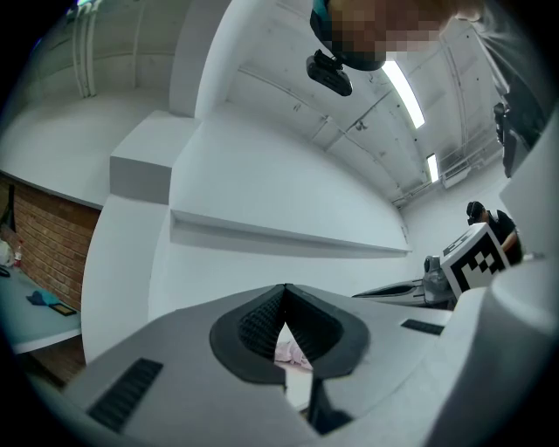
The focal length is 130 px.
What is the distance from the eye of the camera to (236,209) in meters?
0.795

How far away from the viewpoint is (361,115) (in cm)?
149.3

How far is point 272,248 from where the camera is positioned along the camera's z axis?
0.995 m

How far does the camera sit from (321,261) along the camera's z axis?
1.204m

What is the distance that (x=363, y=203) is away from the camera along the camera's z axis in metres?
1.943

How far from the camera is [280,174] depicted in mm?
1148

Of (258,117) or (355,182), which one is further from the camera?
(355,182)

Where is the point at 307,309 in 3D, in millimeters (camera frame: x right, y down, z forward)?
(17, 59, 78)

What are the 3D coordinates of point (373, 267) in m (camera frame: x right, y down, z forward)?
(1.370, 0.694, 1.690)

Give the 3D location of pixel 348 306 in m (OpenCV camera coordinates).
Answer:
(0.040, 0.051, 0.065)

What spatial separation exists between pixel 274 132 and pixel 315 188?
0.859 metres

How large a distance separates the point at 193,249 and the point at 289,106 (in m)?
1.899

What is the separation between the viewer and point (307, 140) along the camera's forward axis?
5.872 ft

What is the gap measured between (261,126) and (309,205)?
3.629 feet

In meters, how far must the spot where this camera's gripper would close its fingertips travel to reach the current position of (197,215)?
0.744

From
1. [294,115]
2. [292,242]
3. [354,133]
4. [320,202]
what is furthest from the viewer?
[354,133]

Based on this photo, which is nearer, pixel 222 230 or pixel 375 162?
pixel 222 230

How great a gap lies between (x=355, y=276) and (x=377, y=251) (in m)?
0.948

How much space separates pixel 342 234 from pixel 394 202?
376.6 cm

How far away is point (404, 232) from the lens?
3178 millimetres

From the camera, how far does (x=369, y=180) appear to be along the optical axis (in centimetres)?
263.7

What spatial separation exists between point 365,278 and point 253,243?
1533mm

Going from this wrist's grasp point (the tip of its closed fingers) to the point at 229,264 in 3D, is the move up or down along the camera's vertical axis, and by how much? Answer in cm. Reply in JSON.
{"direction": "down", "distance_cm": 22.6}

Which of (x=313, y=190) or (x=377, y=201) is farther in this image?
(x=377, y=201)

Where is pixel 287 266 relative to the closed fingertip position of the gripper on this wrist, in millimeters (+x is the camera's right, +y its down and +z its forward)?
(37, 301, 889)

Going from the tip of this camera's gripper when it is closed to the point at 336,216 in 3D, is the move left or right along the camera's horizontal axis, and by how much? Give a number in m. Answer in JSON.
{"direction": "right", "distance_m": 0.578}

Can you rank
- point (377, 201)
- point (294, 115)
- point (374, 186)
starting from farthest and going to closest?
point (374, 186) → point (377, 201) → point (294, 115)
